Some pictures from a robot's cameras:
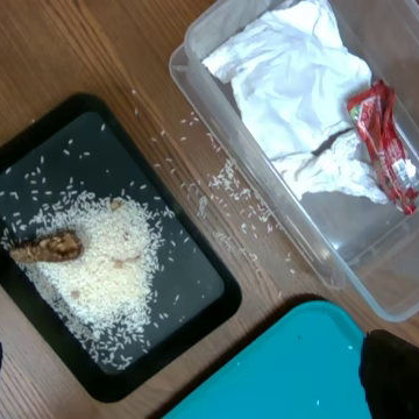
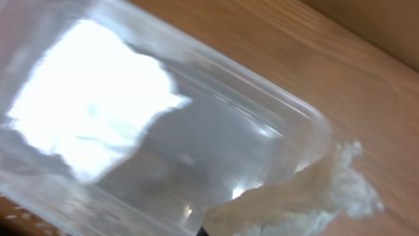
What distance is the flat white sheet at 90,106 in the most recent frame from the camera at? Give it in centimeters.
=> 32.7 cm.
